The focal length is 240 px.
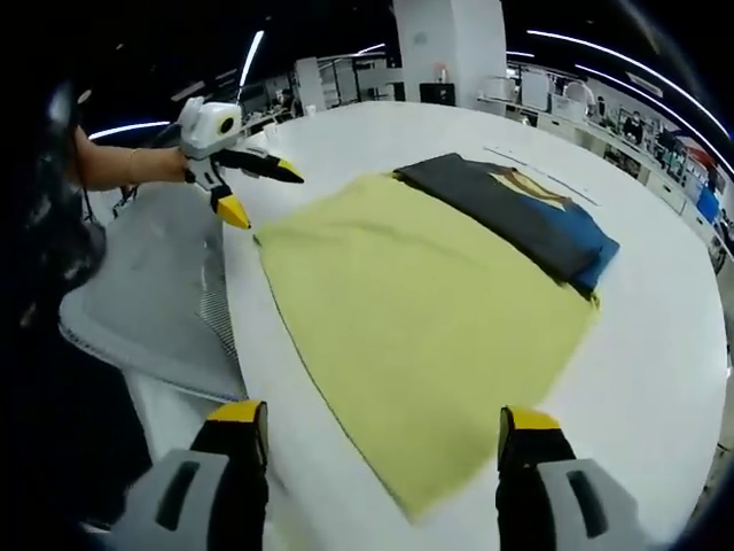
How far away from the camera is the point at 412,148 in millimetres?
469

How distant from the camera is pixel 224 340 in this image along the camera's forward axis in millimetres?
197

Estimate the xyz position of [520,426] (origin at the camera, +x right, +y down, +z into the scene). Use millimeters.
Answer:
(58, 54, 76)

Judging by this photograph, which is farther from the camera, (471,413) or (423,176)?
(423,176)

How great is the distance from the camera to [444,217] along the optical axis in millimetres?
258

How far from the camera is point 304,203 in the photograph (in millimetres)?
345

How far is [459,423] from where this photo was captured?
12.9 cm

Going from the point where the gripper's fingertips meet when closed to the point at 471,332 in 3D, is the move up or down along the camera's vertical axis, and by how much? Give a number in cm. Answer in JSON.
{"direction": "up", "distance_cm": 2.7}

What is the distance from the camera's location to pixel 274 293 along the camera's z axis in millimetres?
231

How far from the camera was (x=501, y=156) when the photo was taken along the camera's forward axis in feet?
1.353

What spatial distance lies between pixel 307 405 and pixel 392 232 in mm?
188

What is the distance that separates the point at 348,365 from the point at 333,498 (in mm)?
97

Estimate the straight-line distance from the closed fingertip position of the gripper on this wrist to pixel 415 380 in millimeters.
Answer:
29

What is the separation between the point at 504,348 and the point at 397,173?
0.304m

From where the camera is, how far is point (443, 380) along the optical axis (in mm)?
149

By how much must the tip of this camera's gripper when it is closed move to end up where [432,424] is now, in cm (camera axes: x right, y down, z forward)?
(2.2, 2.5, 0.4)

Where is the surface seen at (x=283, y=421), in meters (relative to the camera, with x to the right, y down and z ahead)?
(-0.068, 0.093, 0.149)

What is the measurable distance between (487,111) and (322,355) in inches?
124.10

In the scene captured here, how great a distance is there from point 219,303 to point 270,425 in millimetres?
157

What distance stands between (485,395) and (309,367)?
128 millimetres

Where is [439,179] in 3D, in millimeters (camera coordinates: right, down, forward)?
(89, -165, 315)

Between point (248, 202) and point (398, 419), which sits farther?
point (248, 202)

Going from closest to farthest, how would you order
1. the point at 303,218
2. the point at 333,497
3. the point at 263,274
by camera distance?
the point at 333,497 < the point at 263,274 < the point at 303,218

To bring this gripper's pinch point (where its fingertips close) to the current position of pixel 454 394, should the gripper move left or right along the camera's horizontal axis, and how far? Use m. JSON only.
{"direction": "right", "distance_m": 0.038}

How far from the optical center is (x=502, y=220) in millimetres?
248

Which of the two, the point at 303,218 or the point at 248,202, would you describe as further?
the point at 248,202

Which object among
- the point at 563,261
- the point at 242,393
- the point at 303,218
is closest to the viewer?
the point at 242,393
